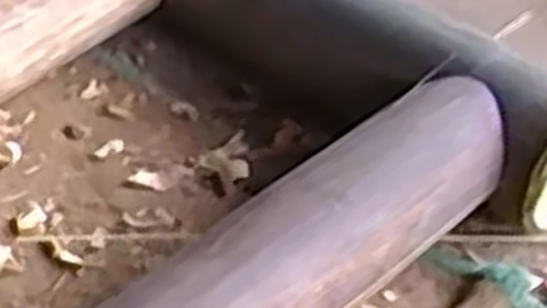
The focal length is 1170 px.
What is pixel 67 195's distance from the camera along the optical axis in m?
0.57

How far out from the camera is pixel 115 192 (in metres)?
0.57

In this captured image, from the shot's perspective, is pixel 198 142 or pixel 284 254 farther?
pixel 198 142

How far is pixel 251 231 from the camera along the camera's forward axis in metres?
0.47

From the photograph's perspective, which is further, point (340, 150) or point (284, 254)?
point (340, 150)

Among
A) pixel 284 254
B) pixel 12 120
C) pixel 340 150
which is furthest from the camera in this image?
pixel 12 120

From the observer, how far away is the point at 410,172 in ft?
1.67

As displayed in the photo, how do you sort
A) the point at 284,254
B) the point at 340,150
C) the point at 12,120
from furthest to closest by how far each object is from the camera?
the point at 12,120 > the point at 340,150 > the point at 284,254

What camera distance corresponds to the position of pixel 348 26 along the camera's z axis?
592 mm

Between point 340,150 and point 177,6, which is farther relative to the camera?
point 177,6

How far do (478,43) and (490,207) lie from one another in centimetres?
8.4

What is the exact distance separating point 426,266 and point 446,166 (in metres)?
0.06

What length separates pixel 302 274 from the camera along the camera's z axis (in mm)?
460

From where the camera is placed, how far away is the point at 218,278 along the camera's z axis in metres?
0.45

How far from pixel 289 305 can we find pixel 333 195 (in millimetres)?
58

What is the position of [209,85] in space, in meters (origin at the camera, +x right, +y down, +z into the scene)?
(-0.035, -0.038, 0.643)

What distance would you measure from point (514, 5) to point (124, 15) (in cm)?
25.7

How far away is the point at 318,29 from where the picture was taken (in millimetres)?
600

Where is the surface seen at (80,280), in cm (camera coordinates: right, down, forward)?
(-8.9, 5.8, 53.6)

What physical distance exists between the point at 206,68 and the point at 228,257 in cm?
20.7

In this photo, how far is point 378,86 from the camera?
58.7cm

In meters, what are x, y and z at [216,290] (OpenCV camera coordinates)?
(-0.022, 0.052, 0.446)

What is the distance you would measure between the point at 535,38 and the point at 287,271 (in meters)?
0.35
